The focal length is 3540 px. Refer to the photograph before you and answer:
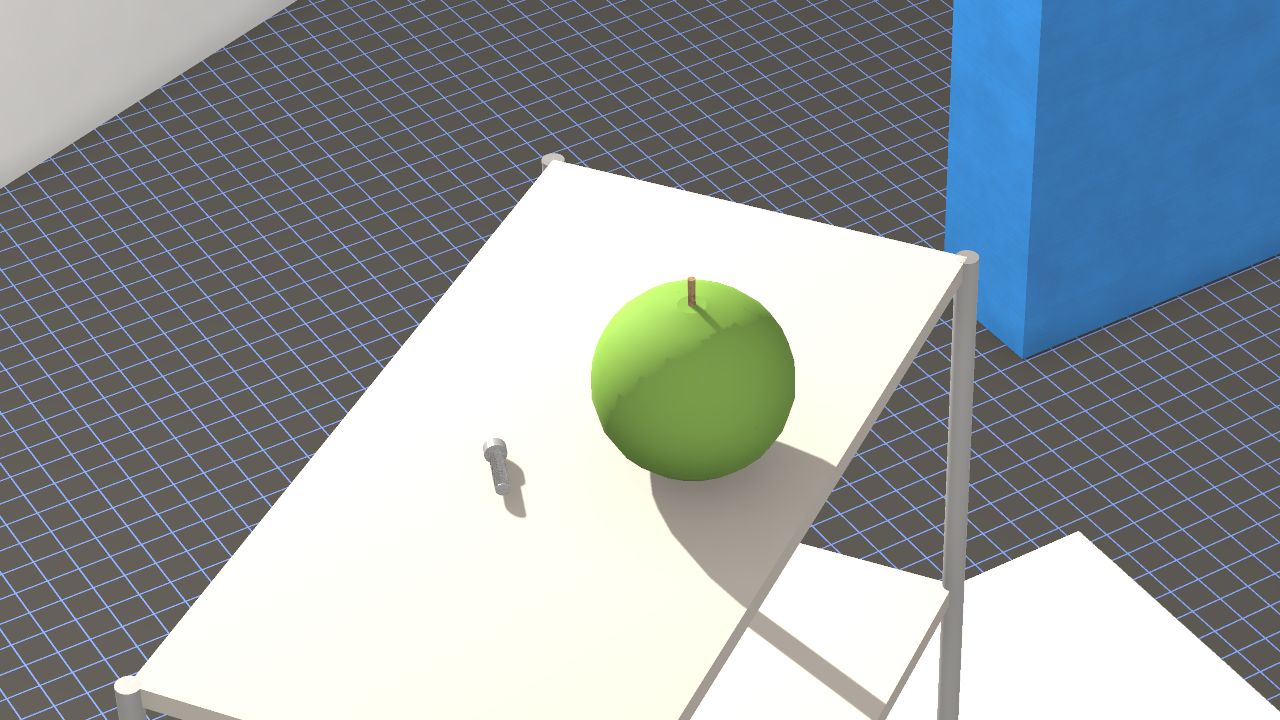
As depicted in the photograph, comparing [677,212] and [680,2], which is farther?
[680,2]

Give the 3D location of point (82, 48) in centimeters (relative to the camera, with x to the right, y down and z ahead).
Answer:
(-61.9, -34.6, 393.3)

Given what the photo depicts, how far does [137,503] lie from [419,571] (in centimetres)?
239.3

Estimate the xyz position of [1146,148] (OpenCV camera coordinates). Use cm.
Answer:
(50.8, -21.2, 355.0)

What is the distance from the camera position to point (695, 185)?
3.88m

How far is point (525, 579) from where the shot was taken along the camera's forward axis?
1.12 meters

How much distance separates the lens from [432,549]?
3.701ft

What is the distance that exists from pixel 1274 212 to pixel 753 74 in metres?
0.66

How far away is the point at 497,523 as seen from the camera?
44.78 inches

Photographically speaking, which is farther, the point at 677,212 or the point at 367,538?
the point at 677,212

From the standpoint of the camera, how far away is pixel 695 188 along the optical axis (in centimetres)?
388.1

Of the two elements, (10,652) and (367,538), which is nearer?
(367,538)

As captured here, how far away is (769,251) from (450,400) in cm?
13.7

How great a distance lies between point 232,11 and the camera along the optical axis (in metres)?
4.12

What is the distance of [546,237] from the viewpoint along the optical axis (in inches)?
49.68

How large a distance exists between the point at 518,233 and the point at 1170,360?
242.6cm

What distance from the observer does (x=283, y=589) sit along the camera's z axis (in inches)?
43.87
